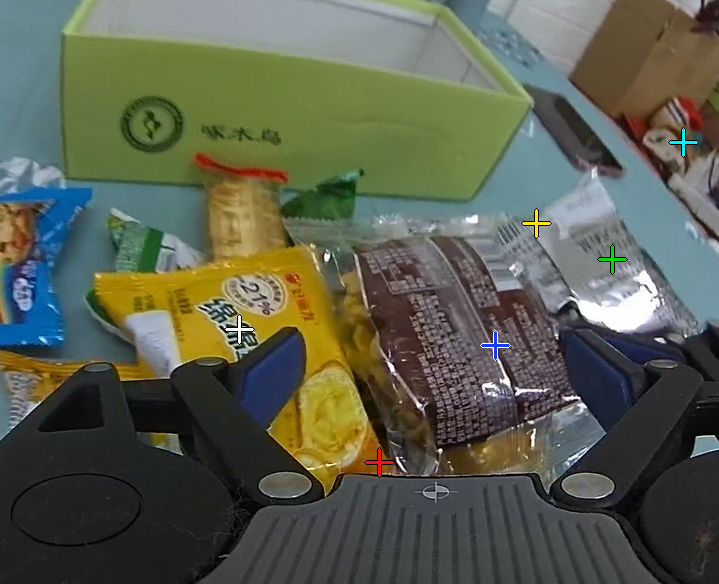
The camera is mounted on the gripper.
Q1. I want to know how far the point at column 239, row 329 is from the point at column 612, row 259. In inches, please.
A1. My estimate is 6.8 inches.

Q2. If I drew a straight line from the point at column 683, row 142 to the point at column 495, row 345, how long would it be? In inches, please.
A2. I get 33.4 inches.

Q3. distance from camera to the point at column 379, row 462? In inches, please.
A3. Roughly 6.1 inches from the viewpoint.

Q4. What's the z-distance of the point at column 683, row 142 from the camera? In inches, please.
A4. 30.4 inches.

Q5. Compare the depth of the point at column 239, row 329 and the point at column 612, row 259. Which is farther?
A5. The farther one is the point at column 612, row 259.

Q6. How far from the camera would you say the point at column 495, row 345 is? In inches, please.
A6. Somewhere near 7.1 inches.

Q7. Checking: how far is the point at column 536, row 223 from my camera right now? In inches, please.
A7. Close to 9.6 inches.

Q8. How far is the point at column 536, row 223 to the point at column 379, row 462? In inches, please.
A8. About 5.9 inches, straight-line.

